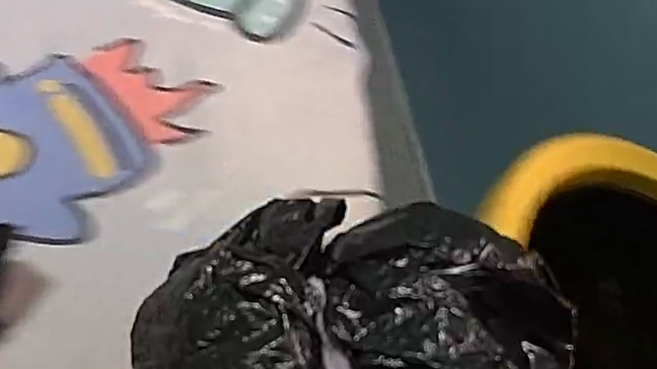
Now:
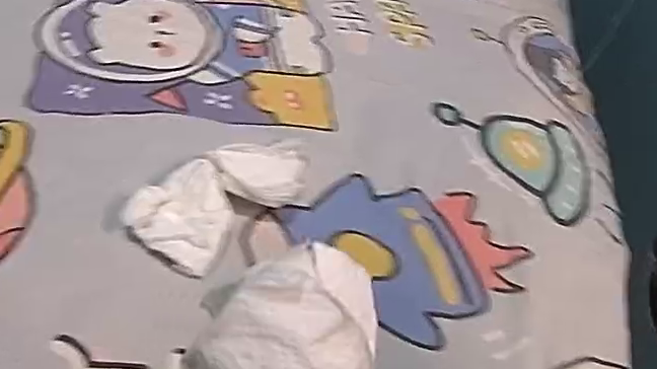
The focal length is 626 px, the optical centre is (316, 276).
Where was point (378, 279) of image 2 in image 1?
[9, 176]
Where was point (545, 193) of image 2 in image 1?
[238, 11]
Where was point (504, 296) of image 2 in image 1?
[177, 148]
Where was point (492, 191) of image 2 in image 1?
[162, 28]
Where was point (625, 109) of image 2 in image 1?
out of view
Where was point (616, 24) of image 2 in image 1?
out of view
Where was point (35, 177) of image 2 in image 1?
out of view
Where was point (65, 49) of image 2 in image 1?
out of view
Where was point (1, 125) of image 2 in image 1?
out of view
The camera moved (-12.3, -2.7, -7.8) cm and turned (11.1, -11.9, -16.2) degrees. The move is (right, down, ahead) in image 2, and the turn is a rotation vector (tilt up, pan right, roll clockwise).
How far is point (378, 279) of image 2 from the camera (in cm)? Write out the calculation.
In image 1: (9, 176)
Lens distortion: too large to triangulate
Estimated depth ≈ 39.9 cm
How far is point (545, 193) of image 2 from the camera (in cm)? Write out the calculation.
In image 1: (238, 11)
Lens distortion: too large to triangulate
Estimated depth ≈ 51.1 cm
